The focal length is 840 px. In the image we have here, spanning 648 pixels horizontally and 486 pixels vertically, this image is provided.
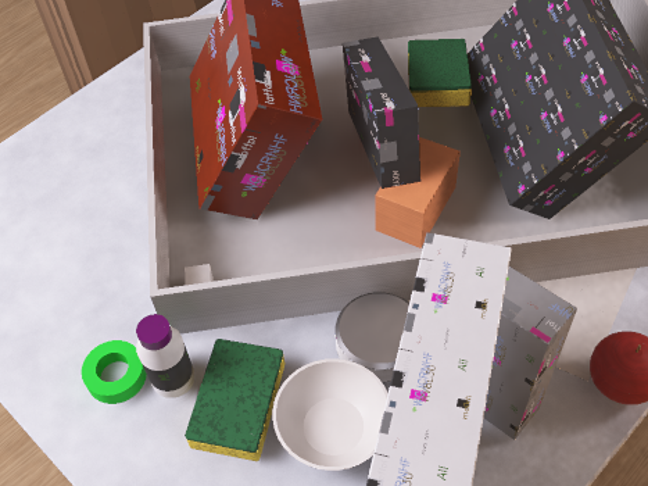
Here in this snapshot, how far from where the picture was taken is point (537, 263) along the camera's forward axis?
0.84 meters

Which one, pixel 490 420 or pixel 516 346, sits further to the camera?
pixel 490 420

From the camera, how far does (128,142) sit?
100.8cm

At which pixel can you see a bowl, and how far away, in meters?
(330, 414), 0.785 meters

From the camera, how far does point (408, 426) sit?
46.7 cm

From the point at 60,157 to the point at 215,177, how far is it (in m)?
0.25

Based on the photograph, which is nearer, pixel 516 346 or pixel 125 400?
pixel 516 346

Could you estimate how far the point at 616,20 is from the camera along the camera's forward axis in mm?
884

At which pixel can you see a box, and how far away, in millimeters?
[433,414], 471 millimeters

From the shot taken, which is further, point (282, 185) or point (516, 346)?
point (282, 185)

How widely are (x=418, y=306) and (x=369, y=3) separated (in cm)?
62.4

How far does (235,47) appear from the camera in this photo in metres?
0.88

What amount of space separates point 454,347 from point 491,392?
0.26 m

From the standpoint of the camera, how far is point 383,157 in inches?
33.10

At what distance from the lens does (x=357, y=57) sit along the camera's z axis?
0.91m

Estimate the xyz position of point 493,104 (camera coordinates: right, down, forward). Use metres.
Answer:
(0.187, -0.153, 0.936)

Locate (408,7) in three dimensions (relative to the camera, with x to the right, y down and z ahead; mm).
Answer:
(106, -294, 1053)

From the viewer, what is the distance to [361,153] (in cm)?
97.6

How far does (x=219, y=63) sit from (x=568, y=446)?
528 millimetres
